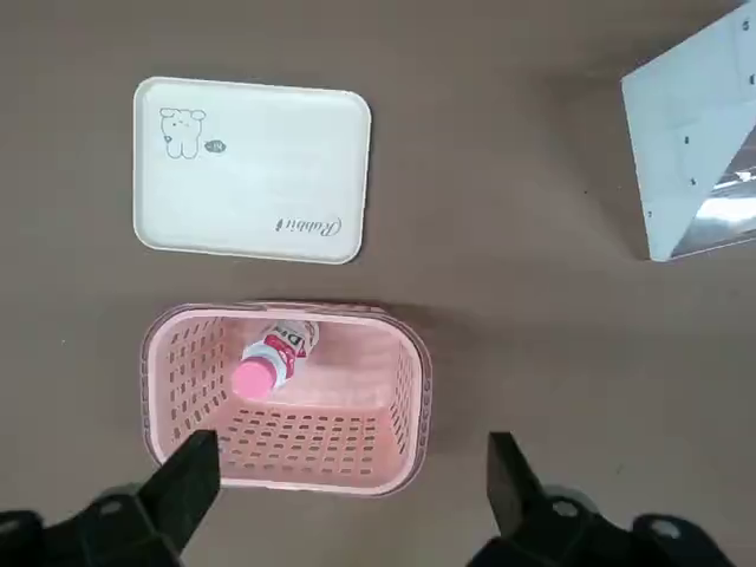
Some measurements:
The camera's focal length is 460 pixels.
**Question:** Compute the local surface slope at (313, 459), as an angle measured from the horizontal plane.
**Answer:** ~87 deg.

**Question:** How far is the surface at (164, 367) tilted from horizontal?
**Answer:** ~83 deg.

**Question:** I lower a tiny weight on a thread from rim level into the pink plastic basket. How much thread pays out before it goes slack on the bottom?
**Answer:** ~17cm.

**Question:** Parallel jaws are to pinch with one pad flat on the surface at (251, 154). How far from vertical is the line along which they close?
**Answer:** ~1 deg.

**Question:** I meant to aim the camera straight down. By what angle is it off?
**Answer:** ~8 deg.

